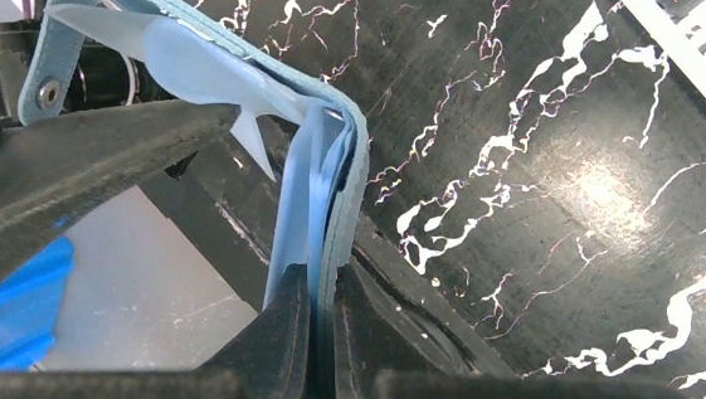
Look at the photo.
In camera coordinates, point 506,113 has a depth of three hundred twenty-seven millimetres.
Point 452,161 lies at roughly three hundred fifty-two millimetres from the camera.
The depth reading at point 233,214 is four hundred sixty millimetres.
